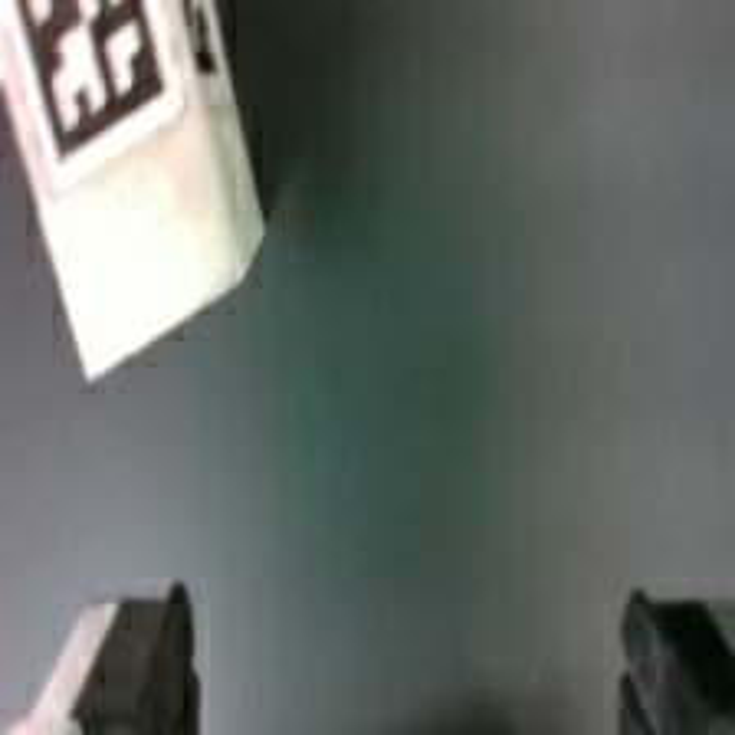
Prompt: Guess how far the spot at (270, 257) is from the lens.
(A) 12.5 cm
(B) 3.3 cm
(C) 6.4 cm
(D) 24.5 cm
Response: A

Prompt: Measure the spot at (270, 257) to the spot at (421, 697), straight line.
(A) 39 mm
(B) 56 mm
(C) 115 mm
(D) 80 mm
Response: D

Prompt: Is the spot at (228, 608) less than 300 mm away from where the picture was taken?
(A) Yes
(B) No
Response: A

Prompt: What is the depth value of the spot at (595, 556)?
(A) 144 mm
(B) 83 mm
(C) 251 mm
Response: A

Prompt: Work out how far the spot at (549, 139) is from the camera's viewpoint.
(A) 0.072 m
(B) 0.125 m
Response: B

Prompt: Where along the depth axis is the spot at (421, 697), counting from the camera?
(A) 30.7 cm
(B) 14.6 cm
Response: B

